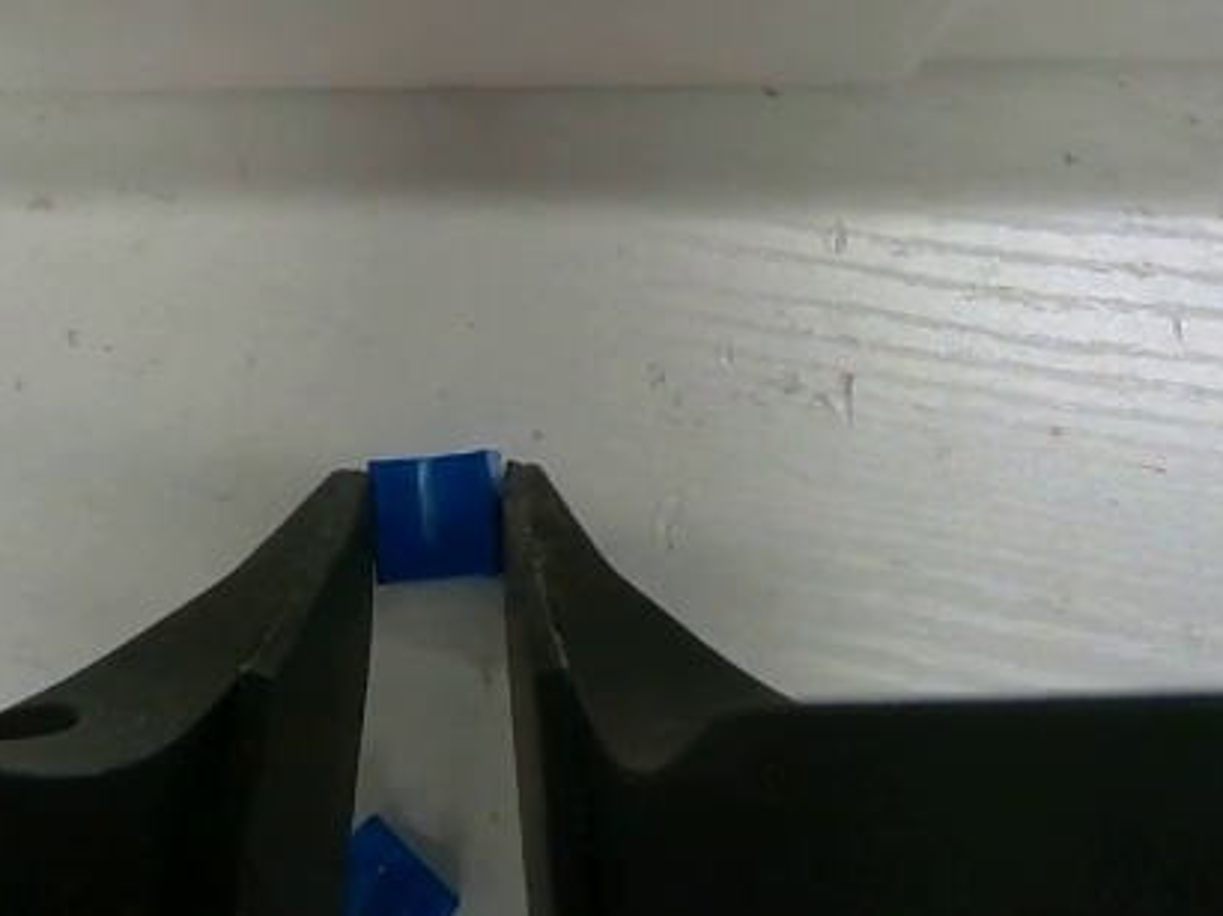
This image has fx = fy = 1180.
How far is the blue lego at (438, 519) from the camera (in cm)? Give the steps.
True span ≈ 1.5 cm
Edges: (434, 457), (442, 576)
Apparent span = √((442 − 434)² + (576 − 457)²) = 119 px
Depth = focal length × true span ÷ apparent span = 1180 × 1.5 ÷ 119 = 14.9 cm
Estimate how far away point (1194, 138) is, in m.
0.141
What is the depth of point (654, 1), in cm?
12.0
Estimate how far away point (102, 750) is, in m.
0.066
